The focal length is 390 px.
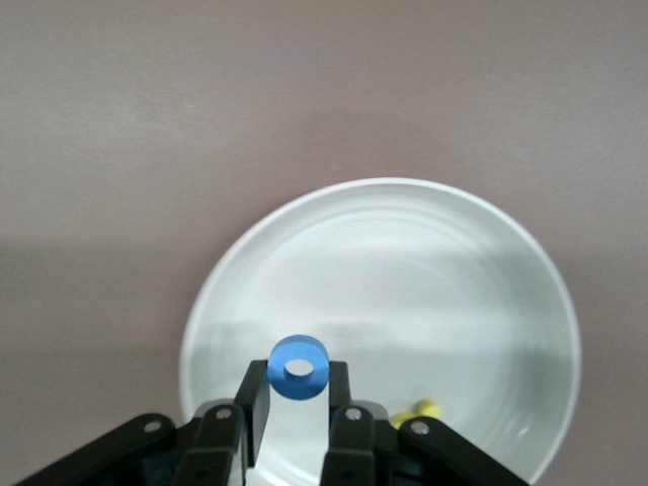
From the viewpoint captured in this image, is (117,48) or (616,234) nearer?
(117,48)

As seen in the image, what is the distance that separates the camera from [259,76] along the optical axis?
0.654ft

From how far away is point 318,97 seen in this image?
202 mm

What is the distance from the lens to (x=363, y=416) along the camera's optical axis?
11.7 centimetres

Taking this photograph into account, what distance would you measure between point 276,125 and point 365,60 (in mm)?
56

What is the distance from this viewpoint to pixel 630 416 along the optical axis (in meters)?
0.228

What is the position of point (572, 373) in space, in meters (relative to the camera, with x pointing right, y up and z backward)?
(0.125, -0.065, -0.197)

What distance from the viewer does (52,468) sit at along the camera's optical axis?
96 millimetres

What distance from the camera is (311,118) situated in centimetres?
20.3

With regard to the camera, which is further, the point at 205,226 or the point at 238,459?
the point at 205,226

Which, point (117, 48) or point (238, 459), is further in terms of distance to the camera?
point (117, 48)

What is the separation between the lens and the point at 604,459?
0.230 meters

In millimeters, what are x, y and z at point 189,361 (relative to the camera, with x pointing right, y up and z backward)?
(-66, -56, -188)

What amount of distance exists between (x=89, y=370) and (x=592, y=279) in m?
0.284

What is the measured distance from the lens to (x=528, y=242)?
0.187 m

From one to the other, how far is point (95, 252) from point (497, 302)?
215 mm

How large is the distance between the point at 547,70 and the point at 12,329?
0.317 meters

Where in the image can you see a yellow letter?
(419, 411)
